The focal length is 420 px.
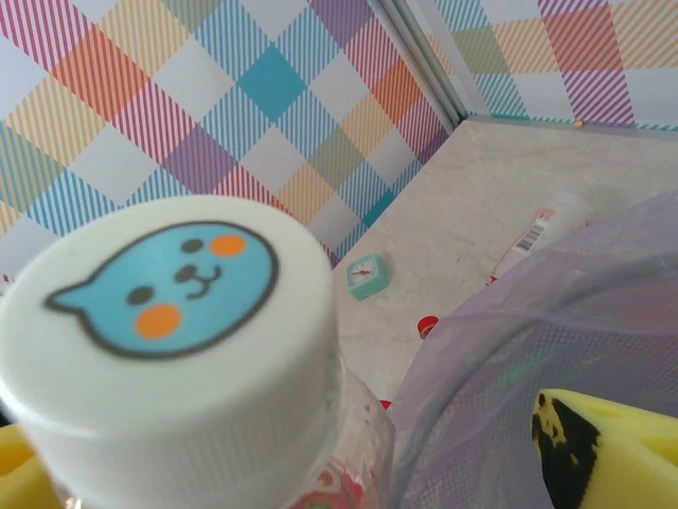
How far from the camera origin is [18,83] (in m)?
0.529

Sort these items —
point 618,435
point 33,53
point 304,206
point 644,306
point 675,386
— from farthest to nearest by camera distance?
point 304,206, point 33,53, point 675,386, point 644,306, point 618,435

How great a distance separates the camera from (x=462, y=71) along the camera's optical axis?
74.3 cm

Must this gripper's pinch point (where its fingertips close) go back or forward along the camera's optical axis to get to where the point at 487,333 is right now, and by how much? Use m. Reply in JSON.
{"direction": "forward", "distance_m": 0.088}

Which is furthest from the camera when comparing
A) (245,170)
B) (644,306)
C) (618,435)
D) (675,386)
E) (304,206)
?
(304,206)

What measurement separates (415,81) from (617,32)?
0.363 meters

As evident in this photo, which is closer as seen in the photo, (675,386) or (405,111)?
(675,386)

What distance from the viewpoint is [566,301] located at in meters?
0.172

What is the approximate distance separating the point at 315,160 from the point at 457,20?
0.320 metres

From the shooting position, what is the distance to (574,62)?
0.560 meters

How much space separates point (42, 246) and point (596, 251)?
683 millimetres

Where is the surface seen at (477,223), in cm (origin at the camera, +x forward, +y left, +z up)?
(62.7, -21.6, 4.9)

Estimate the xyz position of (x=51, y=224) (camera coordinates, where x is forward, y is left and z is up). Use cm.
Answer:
(59.5, 40.7, 4.6)

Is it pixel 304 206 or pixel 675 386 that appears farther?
pixel 304 206

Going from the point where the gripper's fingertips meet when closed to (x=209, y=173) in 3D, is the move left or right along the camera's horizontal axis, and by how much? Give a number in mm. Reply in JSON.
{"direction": "left", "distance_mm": 204}

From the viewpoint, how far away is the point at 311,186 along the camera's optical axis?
0.767 metres

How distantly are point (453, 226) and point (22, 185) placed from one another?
62.3 centimetres

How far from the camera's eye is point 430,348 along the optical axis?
0.604 ft

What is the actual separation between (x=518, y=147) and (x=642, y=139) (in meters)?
0.169

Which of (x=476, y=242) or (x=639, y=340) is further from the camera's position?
(x=476, y=242)

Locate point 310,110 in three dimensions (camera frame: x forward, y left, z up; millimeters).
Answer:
(718, 40, 251)

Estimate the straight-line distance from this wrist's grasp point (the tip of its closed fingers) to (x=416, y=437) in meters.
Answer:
0.103

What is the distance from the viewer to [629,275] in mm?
158

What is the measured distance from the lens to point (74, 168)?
1.920 feet

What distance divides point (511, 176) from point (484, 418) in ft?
1.730

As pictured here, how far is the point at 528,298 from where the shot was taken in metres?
0.174

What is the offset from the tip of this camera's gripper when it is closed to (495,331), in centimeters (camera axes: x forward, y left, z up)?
(8.8, -6.9, 0.2)
